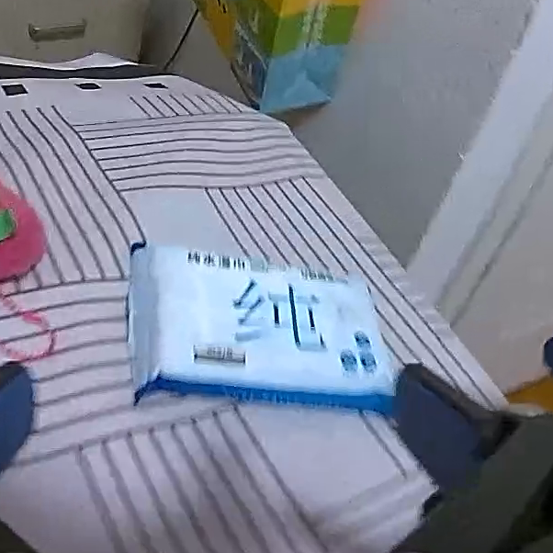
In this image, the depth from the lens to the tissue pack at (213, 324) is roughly 29.2 cm.
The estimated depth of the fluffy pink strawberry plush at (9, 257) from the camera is 28.5 cm.
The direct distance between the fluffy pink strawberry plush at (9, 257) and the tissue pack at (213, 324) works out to 9.2 cm.
